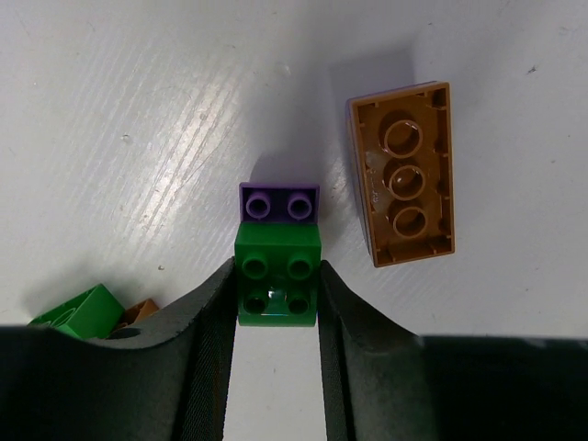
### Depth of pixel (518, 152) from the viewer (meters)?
I'd estimate 0.15 m.

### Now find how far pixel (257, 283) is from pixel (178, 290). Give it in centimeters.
~6 cm

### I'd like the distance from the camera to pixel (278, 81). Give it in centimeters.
Looks like 14 cm.

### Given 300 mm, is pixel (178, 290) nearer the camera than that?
yes

